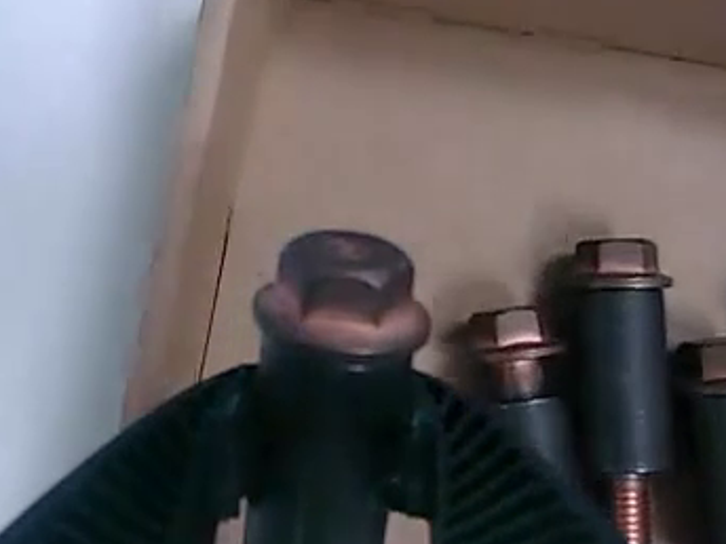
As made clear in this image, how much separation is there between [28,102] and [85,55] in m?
0.016

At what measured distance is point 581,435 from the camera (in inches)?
7.54

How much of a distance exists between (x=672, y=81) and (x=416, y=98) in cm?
5.6

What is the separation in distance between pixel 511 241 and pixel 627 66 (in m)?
0.047

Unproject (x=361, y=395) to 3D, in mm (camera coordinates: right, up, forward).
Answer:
(0, -15, 117)

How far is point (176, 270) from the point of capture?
0.169 m

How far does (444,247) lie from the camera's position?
0.206m

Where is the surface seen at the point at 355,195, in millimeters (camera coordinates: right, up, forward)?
(-2, 17, 207)

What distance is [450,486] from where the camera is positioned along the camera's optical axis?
105mm

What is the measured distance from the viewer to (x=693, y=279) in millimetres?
206

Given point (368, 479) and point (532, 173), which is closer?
point (368, 479)

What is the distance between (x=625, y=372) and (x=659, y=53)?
0.072 meters

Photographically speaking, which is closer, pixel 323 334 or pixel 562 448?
pixel 323 334

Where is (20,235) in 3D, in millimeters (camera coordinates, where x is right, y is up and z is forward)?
(-75, 8, 208)

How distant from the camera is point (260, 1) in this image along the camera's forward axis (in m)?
0.194

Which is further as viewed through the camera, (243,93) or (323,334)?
(243,93)

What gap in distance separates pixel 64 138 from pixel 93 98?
0.011m

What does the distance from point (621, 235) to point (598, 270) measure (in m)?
0.022

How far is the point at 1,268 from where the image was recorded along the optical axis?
207 millimetres

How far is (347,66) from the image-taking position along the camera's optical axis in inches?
8.23

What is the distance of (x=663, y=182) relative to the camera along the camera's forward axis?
20.8cm
